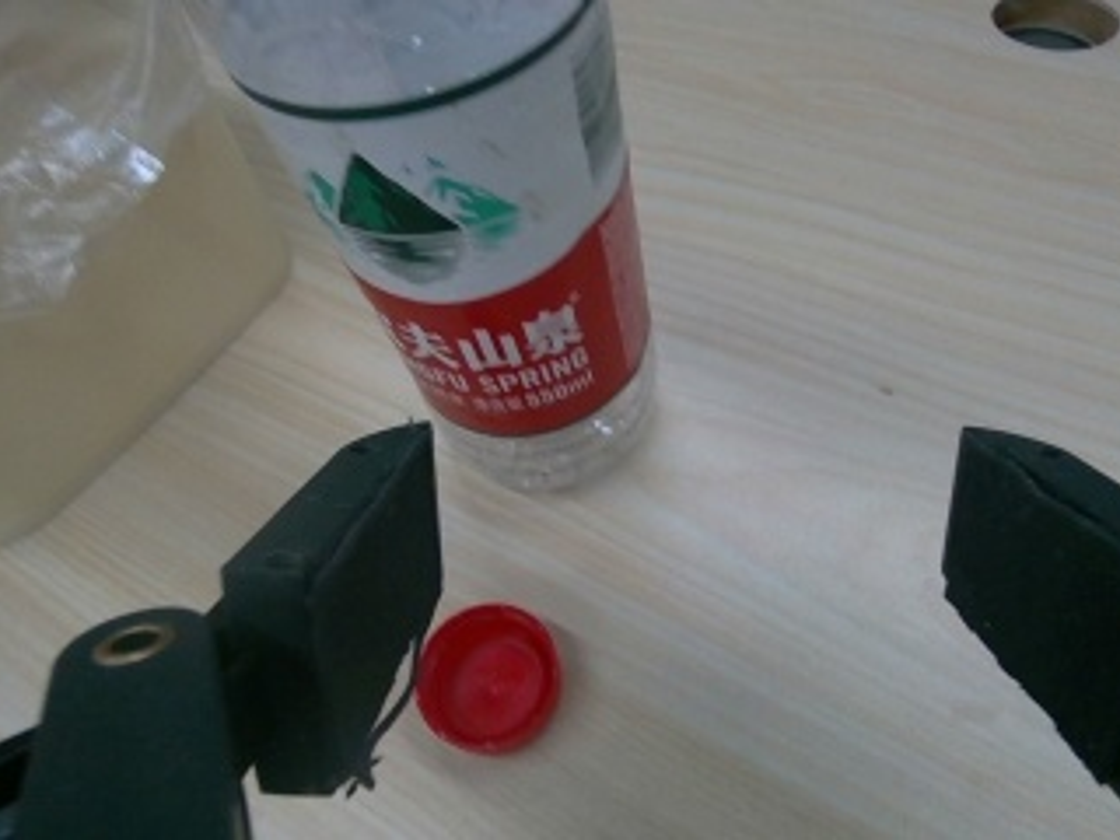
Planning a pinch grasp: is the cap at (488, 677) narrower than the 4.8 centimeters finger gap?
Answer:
yep
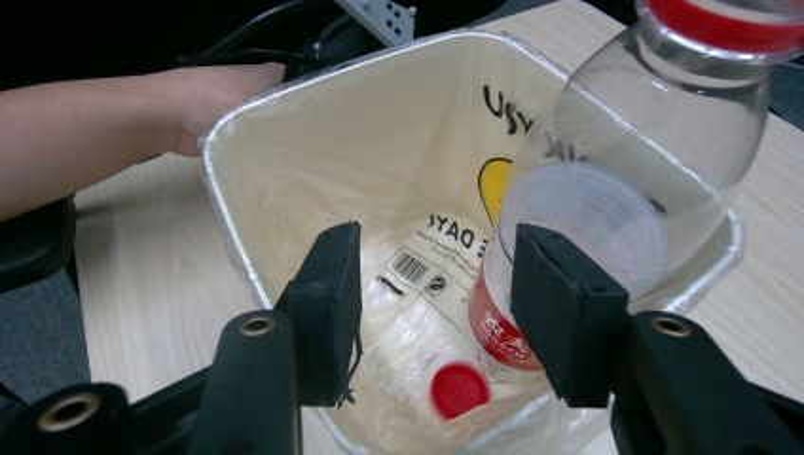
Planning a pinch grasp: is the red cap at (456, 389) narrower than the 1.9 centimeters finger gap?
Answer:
nope
